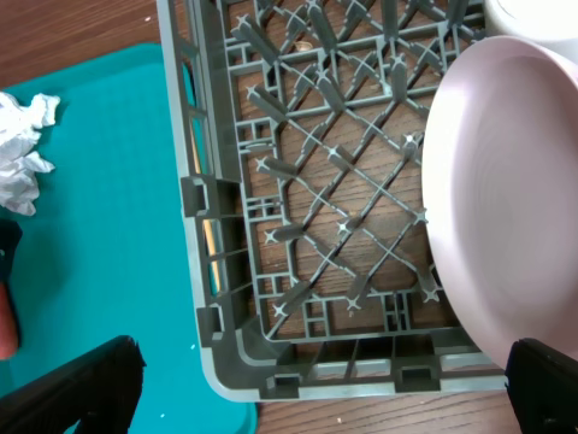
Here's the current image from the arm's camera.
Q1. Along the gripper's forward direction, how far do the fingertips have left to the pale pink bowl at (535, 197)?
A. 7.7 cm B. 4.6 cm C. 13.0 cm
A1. C.

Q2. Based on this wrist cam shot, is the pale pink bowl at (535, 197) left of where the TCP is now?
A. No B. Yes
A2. A.

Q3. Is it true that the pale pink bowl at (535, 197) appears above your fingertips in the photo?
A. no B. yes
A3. B.

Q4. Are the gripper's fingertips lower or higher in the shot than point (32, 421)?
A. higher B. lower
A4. A.

